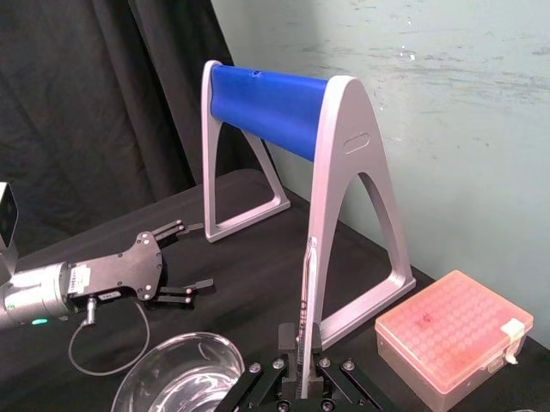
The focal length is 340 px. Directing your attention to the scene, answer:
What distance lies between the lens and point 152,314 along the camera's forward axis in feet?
1.519

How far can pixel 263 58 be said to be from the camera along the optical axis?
3.610ft

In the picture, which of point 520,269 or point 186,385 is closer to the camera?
point 186,385

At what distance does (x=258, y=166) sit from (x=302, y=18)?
0.488 meters

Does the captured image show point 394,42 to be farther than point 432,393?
Yes

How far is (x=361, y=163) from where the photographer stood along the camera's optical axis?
0.291 m

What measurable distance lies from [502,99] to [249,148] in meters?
0.738

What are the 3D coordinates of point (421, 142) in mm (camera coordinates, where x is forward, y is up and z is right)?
(687, 140, 292)

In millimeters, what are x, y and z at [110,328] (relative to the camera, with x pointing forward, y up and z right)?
(452, -158, -226)

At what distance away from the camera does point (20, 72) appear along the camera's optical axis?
96.9cm

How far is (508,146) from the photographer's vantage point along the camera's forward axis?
538 mm

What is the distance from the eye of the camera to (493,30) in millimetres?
486

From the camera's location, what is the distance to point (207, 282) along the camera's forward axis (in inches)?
14.08

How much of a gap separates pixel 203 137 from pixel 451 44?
0.430m

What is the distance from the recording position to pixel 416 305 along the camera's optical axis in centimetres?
33.5

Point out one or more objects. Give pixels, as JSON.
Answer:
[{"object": "thermometer", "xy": [309, 292]}]

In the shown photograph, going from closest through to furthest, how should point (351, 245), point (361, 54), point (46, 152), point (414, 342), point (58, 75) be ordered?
point (414, 342) < point (351, 245) < point (361, 54) < point (58, 75) < point (46, 152)

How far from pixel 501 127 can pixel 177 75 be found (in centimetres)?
66.6
